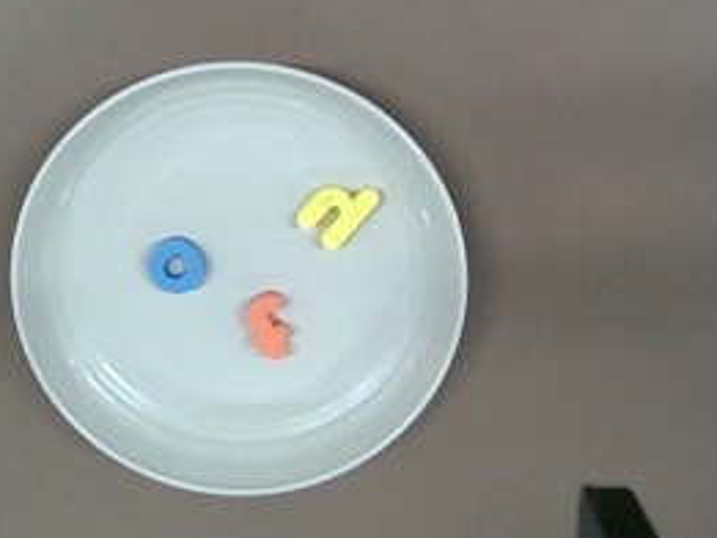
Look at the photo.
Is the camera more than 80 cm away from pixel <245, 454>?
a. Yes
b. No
b.
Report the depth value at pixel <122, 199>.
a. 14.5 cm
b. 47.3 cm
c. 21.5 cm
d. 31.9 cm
b.
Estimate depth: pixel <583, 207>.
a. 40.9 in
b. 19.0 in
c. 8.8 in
b.
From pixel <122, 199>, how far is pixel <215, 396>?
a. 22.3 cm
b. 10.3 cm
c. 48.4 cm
b.
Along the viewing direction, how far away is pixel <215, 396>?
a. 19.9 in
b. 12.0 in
a.
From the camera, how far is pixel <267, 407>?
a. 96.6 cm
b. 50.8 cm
b.
